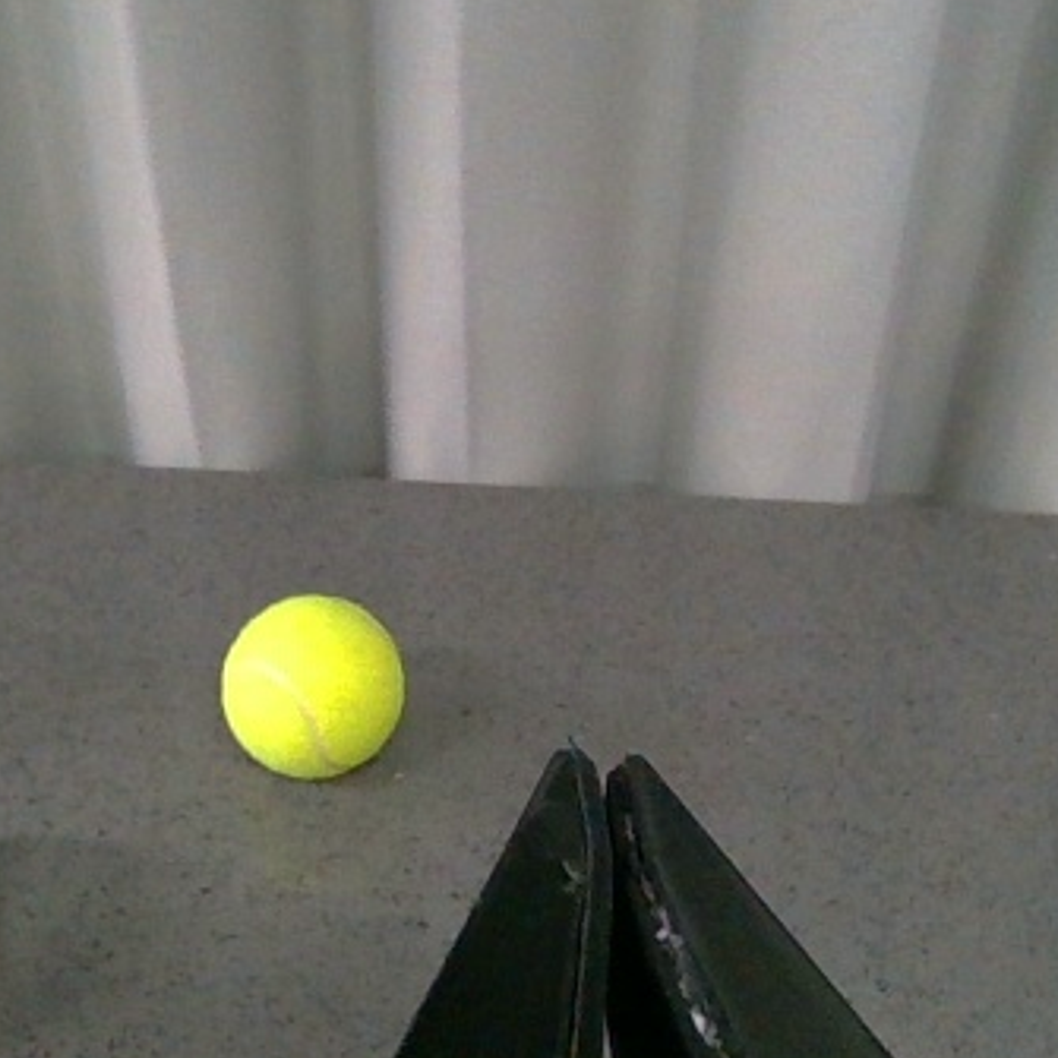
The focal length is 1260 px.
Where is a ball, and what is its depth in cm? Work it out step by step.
Position in the image: (311, 674)
Endpoints: (312, 595), (312, 778)
Apparent size = 778 - 595 = 183 px
Actual size ~ 6.7 cm
Distance from the camera = focal length * actual size / apparent size = 1260 * 6.7 / 183 = 46.1 cm
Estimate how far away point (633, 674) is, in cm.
53.7
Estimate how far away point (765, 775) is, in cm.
48.5
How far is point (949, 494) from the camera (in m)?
0.687
